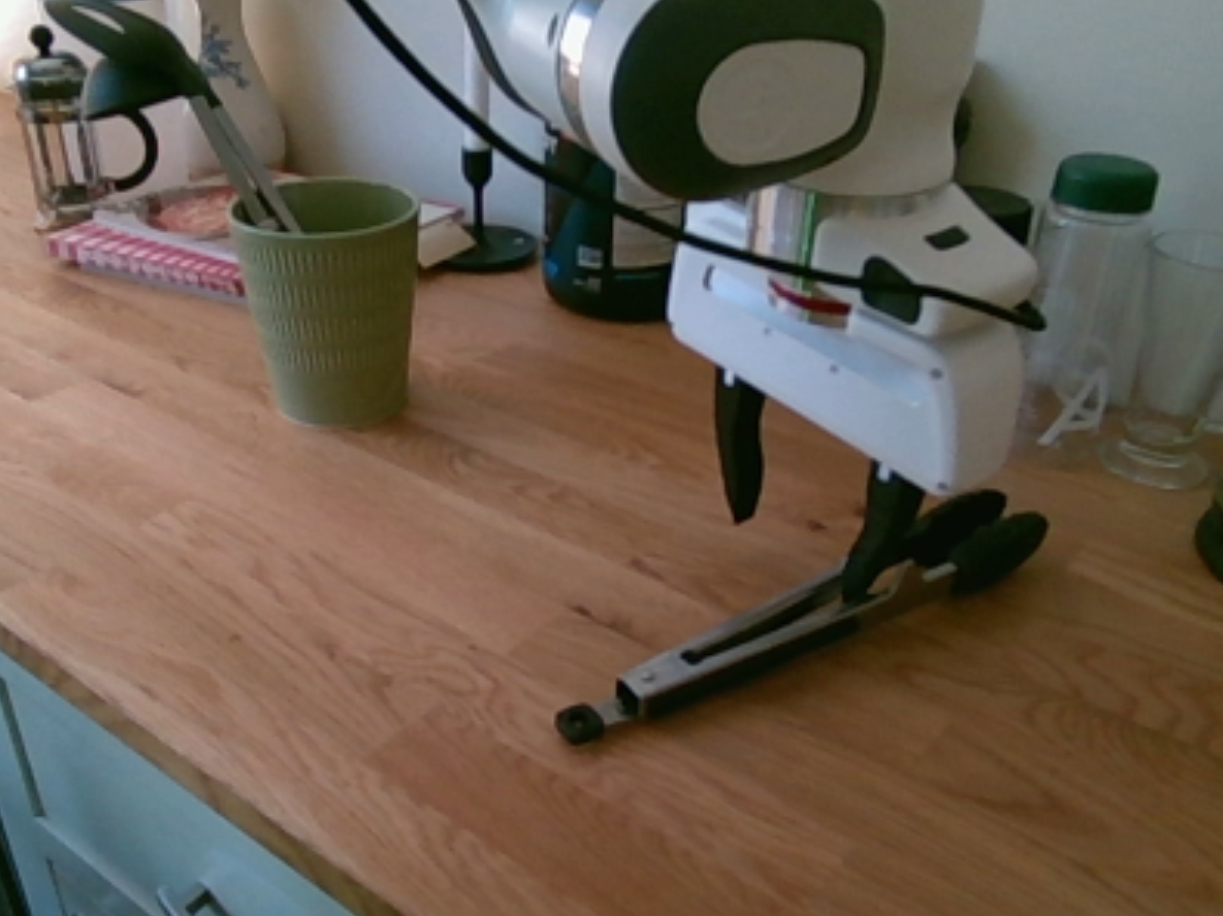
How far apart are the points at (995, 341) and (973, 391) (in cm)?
2.4
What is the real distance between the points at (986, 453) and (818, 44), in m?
0.192
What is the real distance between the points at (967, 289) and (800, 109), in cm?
10.5
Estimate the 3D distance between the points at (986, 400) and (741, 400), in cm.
15.5
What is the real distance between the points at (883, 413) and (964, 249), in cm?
8.0
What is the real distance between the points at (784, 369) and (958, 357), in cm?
10.9
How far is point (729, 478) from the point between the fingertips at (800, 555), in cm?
5.8
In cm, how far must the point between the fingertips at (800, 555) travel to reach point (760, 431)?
7.1
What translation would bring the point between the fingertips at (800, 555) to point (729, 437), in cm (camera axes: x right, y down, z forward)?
-3.9, -6.4, 0.0
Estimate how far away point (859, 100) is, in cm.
45.6
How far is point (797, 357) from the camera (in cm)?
58.3
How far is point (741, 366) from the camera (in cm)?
62.1
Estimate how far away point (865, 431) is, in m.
0.560
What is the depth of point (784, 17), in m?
0.426
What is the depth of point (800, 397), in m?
0.590
